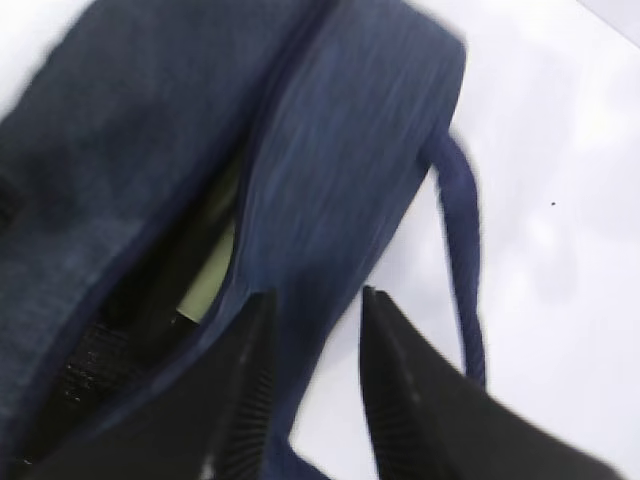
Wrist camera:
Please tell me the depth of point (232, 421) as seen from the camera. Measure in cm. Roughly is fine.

7 cm

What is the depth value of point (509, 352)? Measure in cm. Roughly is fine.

37 cm

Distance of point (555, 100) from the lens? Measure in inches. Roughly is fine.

16 in

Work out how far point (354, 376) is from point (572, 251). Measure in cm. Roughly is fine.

20 cm

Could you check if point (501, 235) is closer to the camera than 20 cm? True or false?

false

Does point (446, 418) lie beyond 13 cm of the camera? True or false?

false

